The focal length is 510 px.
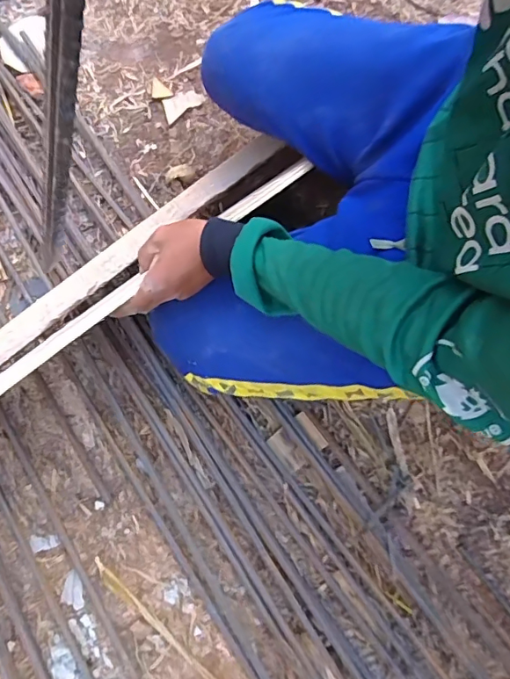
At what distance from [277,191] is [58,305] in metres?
0.309

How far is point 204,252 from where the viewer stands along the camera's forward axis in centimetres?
50.7

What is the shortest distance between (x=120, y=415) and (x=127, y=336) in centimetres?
10.8

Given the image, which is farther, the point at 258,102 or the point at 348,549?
the point at 348,549

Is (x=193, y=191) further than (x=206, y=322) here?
Yes

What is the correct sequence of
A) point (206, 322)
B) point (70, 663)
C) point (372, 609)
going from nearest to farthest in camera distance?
point (206, 322)
point (70, 663)
point (372, 609)

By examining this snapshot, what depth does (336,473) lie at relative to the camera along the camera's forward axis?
2.387ft

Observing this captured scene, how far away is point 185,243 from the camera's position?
49.7 cm

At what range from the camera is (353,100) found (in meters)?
0.522

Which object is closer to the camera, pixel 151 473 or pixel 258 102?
pixel 258 102

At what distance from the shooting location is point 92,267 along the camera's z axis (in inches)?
25.26

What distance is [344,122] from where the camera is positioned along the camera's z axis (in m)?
0.535

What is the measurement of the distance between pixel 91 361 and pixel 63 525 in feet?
0.695

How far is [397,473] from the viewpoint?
0.744 meters

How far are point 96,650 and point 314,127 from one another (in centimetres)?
65.4

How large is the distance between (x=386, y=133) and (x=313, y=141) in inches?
3.20

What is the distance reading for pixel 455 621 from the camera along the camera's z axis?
0.717 metres

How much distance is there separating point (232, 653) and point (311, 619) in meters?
0.104

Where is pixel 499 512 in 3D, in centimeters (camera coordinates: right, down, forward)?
(32.1, 22.4, 74.9)

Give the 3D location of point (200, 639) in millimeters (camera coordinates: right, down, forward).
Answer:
(-68, 350, 648)

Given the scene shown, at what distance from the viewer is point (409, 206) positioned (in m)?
0.489

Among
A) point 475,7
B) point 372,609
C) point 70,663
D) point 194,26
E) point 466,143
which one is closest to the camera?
point 466,143

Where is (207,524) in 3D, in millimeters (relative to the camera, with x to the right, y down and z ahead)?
(-64, 234, 686)
